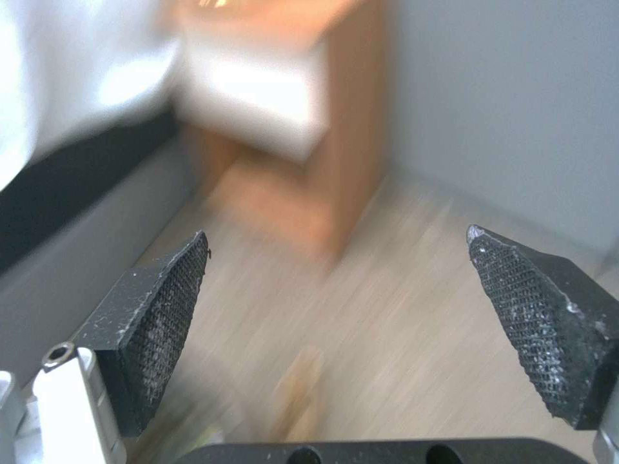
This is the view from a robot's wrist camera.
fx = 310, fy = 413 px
The distance separating the surface at 31,307 and the surface at 111,199 is roughly 25 cm.
In this image, the depth of the surface at 31,307 is roughly 70 cm.
In this image, the surface at 103,160 is behind the surface at 477,427 by roughly 19 cm.
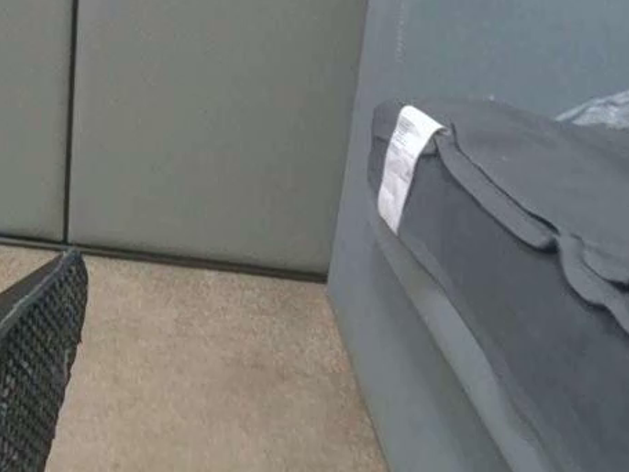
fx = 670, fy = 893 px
The distance separating the surface at 393,377 and the surface at 229,394 is roughly 20 cm.
In this image, the depth of the surface at 491,159 is roughly 55 cm.
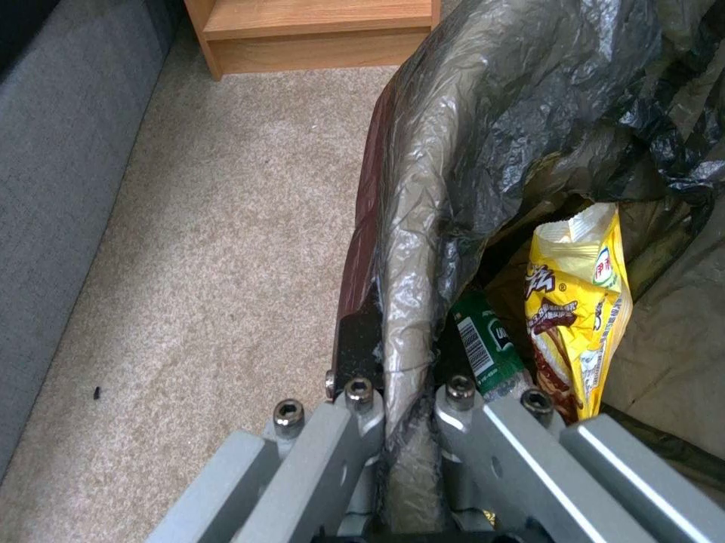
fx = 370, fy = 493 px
The distance separating the surface at 174,484 and the surface at 87,320 is roughly 22 cm.
In this image, the depth of the surface at 109,228 is roughly 54 cm.
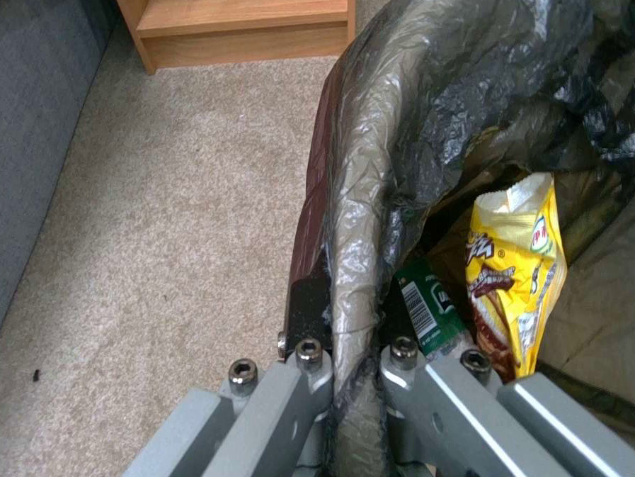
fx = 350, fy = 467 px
The distance separating the surface at 280,156 and the surface at 56,378 is roughly 37 cm.
In this image, the depth of the surface at 386,51 is roughly 13 cm.
